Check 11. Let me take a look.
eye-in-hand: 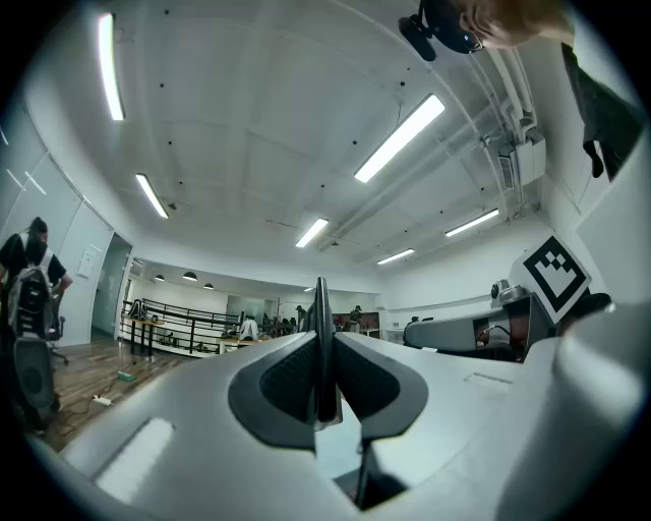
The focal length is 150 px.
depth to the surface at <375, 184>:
2.74 m
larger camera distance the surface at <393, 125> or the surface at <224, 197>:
the surface at <224, 197>
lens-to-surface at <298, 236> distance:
4.60 m
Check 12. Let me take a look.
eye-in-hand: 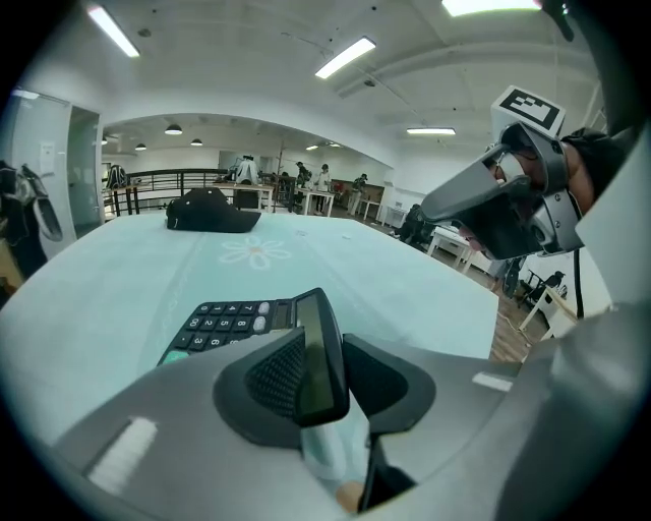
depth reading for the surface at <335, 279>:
0.28 m
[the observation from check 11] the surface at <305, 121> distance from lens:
1.73 m
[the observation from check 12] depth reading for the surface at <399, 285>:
0.30 m
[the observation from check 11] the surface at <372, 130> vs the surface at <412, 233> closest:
the surface at <372, 130>
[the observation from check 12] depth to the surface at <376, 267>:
0.37 m
